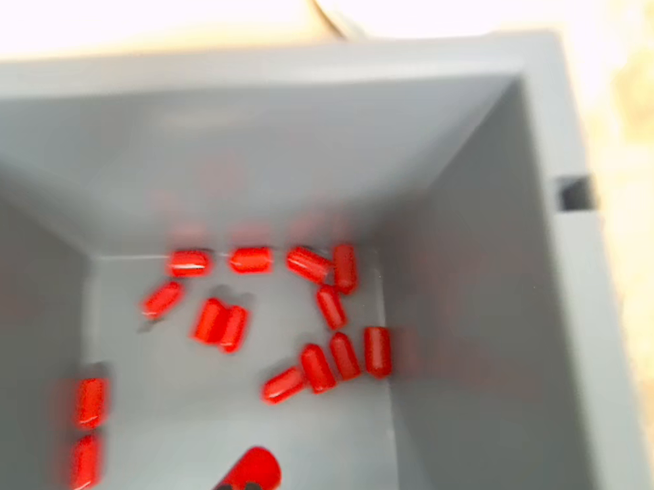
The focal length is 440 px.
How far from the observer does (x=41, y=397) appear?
14.4 cm

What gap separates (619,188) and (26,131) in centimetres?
24.9

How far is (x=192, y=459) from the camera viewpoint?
17.7 centimetres

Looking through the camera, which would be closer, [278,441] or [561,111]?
[561,111]

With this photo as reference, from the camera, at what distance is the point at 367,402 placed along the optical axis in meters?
0.194

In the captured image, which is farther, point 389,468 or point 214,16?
point 214,16

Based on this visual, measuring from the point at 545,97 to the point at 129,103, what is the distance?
0.098m

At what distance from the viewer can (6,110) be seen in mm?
100

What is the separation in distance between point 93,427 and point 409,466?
0.132m

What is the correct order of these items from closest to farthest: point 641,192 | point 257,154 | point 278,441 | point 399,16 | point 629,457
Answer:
point 629,457 < point 257,154 < point 278,441 < point 399,16 < point 641,192

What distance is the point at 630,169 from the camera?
0.792 feet

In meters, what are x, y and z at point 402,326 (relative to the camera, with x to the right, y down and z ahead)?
(0.028, 0.031, 0.186)

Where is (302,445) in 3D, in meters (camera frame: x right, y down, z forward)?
(-0.011, 0.079, 0.186)

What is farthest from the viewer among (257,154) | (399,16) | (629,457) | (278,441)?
(399,16)

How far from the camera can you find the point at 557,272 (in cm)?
10.5

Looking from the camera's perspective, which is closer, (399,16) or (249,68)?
(249,68)

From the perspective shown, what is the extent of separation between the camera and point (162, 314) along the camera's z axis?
19.1 cm

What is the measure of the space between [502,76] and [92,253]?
0.166 meters

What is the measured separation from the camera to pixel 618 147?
0.244m

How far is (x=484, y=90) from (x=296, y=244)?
103 millimetres

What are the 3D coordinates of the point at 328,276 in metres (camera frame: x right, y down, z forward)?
(-0.001, 0.014, 0.205)

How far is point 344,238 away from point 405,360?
54 millimetres

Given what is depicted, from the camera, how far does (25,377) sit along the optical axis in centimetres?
13.6
